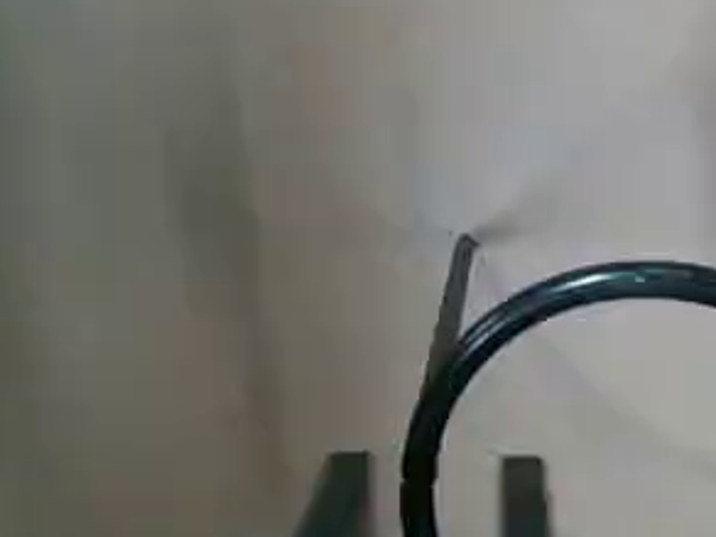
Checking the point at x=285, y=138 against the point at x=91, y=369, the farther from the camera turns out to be the point at x=91, y=369.
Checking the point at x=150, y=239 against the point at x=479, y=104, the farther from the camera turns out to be the point at x=150, y=239.
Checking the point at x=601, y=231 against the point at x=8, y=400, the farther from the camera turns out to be the point at x=8, y=400.
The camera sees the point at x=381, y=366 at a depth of 12 in.
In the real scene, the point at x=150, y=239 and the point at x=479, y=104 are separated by 5 in, point to point.
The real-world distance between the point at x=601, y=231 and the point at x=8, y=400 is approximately 8 in.
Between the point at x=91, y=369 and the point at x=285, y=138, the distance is 4 in.
